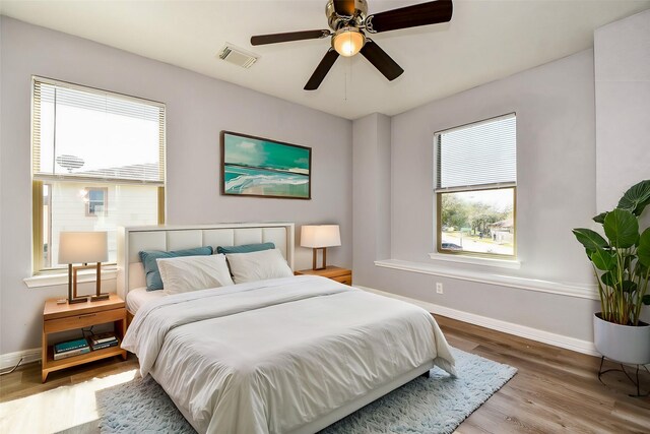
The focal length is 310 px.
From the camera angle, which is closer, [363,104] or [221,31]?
[221,31]

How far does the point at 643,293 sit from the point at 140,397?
3.65 meters

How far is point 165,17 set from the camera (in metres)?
2.50

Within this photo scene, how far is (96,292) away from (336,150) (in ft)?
11.4

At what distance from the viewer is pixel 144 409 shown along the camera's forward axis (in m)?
1.99

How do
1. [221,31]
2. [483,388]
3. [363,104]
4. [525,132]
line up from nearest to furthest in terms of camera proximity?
[483,388]
[221,31]
[525,132]
[363,104]

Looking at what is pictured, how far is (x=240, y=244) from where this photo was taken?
3615 millimetres

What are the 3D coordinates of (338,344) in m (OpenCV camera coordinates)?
(0.08, 0.73, 1.78)

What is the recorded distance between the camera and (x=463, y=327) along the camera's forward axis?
3.50m

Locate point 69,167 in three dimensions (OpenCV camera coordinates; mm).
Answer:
(-2260, -440, 2750)

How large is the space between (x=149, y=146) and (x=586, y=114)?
432 cm

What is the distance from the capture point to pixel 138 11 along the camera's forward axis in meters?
2.43

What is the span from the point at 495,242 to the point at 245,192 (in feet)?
10.1

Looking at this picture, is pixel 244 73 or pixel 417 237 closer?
pixel 244 73

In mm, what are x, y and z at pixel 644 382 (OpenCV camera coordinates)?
(2399, 1243, 2334)

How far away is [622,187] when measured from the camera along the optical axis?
2.53 meters

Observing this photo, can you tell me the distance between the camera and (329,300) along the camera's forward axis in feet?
8.05

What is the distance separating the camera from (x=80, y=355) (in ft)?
8.14

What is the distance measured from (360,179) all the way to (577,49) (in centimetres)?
289

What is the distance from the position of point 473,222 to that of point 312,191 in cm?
220

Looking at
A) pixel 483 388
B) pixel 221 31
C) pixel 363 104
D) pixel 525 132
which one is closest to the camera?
pixel 483 388

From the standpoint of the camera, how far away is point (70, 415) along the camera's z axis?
1939mm
